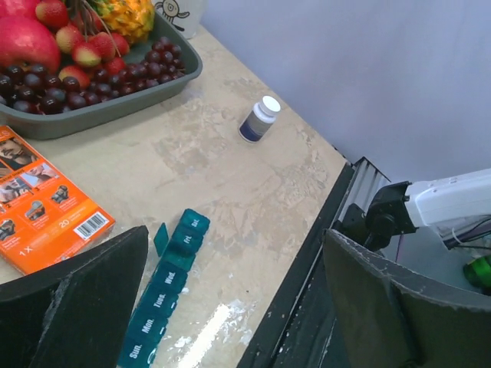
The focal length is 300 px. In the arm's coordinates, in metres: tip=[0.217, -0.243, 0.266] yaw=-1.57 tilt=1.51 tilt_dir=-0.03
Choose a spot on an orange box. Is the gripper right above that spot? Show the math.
Orange box: at (42, 204)
Spot straight below the gripper: (140, 331)
Error right in the image ≈ -0.133 m
Error up in the image ≈ 0.115 m
Image right, in the arm's axes = (cos(yaw), sin(yaw)) = (cos(-1.57), sin(-1.57)) = (0.001, -1.000)
Image up, in the arm's axes = (-sin(yaw), cos(yaw)) = (1.000, 0.001)
Move = error right · image right + error up · image up = -0.133 · (0.001, -1.000) + 0.115 · (1.000, 0.001) = (0.115, 0.133) m
Target = tip + move = (0.217, -0.243) + (0.115, 0.133) = (0.332, -0.110) m
Length of the move = √(0.115² + 0.133²) = 0.176 m
Lined up (within 0.02 m)? 0.176 ≥ 0.02, so no
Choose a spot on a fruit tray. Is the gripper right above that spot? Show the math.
Fruit tray: at (115, 107)
Spot straight below the gripper: (140, 331)
Error right in the image ≈ -0.102 m
Error up in the image ≈ 0.275 m
Image right, in the arm's axes = (cos(yaw), sin(yaw)) = (cos(-1.57), sin(-1.57)) = (0.001, -1.000)
Image up, in the arm's axes = (-sin(yaw), cos(yaw)) = (1.000, 0.001)
Move = error right · image right + error up · image up = -0.102 · (0.001, -1.000) + 0.275 · (1.000, 0.001) = (0.275, 0.102) m
Target = tip + move = (0.217, -0.243) + (0.275, 0.102) = (0.492, -0.141) m
Length of the move = √(0.275² + 0.102²) = 0.293 m
Lined up (within 0.02 m)? 0.293 ≥ 0.02, so no
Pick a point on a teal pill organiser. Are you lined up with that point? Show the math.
Teal pill organiser: at (165, 295)
Spot straight below the gripper: (140, 331)
Error right in the image ≈ 0.019 m
Error up in the image ≈ 0.040 m
Image right, in the arm's axes = (cos(yaw), sin(yaw)) = (cos(-1.57), sin(-1.57)) = (0.001, -1.000)
Image up, in the arm's axes = (-sin(yaw), cos(yaw)) = (1.000, 0.001)
Move = error right · image right + error up · image up = 0.019 · (0.001, -1.000) + 0.040 · (1.000, 0.001) = (0.040, -0.019) m
Target = tip + move = (0.217, -0.243) + (0.040, -0.019) = (0.257, -0.262) m
Length of the move = √(0.040² + (-0.019)²) = 0.044 m
Lined up (within 0.02 m)? 0.044 ≥ 0.02, so no
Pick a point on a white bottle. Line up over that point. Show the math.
White bottle: at (258, 119)
Spot straight below the gripper: (140, 331)
Error right in the image ≈ 0.126 m
Error up in the image ≈ 0.365 m
Image right, in the arm's axes = (cos(yaw), sin(yaw)) = (cos(-1.57), sin(-1.57)) = (0.001, -1.000)
Image up, in the arm's axes = (-sin(yaw), cos(yaw)) = (1.000, 0.001)
Move = error right · image right + error up · image up = 0.126 · (0.001, -1.000) + 0.365 · (1.000, 0.001) = (0.365, -0.126) m
Target = tip + move = (0.217, -0.243) + (0.365, -0.126) = (0.582, -0.369) m
Length of the move = √(0.365² + (-0.126)²) = 0.386 m
Lined up before moving (within 0.02 m)? 0.386 ≥ 0.02, so no
